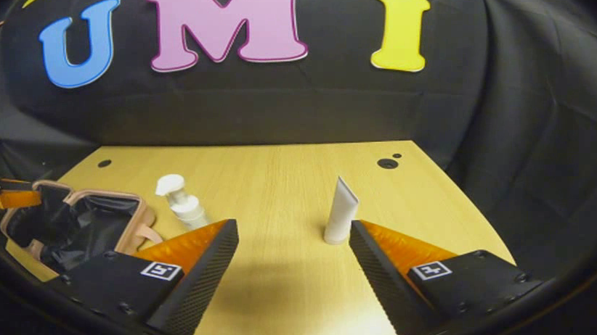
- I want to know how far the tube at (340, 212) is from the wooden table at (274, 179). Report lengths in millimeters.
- 229 millimeters.
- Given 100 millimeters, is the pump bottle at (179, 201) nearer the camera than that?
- No.
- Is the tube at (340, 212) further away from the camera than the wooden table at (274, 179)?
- No.
